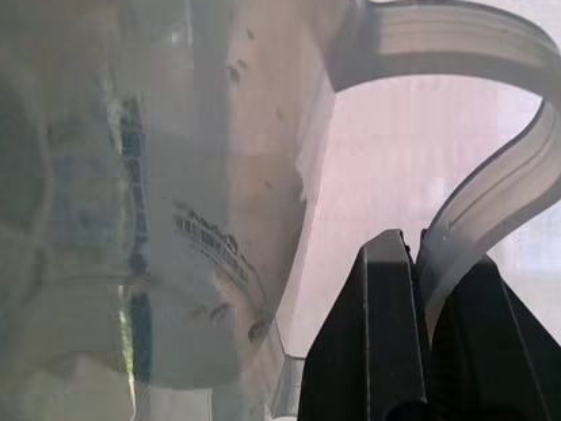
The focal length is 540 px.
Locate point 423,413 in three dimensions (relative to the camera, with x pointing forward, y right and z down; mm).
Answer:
(61, 16, 23)

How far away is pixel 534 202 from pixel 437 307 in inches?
0.84

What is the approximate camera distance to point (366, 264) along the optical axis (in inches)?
3.08

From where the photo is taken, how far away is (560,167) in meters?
0.077

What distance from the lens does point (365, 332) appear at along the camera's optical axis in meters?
0.068

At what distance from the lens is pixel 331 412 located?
6.2 cm

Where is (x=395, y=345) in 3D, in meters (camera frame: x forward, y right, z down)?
(0.066, 0.014, 0.017)

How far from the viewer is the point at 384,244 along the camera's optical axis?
0.269 ft

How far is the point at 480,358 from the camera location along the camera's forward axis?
6.5cm

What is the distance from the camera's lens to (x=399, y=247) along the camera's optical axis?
81mm

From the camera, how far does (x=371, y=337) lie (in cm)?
6.7

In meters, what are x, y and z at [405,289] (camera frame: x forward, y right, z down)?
(0.074, 0.017, 0.011)

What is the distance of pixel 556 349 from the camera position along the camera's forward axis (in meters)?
0.066
